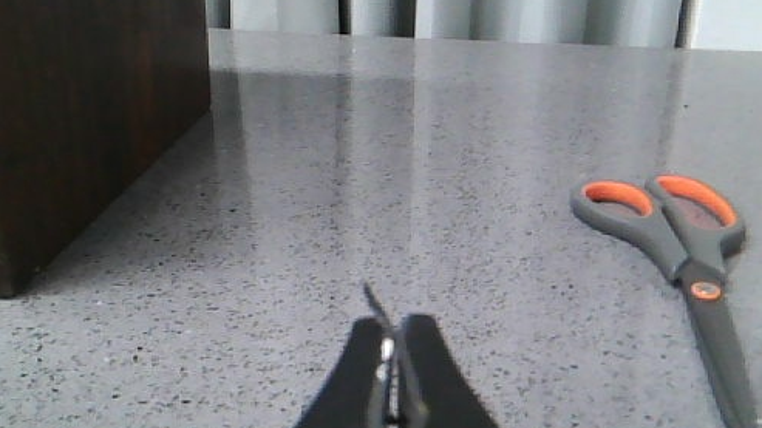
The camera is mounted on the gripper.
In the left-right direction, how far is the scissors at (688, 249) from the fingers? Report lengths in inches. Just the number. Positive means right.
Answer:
5.2
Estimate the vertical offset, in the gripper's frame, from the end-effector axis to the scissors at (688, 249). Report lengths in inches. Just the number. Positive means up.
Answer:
-3.3
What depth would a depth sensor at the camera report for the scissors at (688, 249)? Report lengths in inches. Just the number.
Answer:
13.4
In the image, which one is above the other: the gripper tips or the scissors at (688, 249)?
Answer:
the scissors at (688, 249)
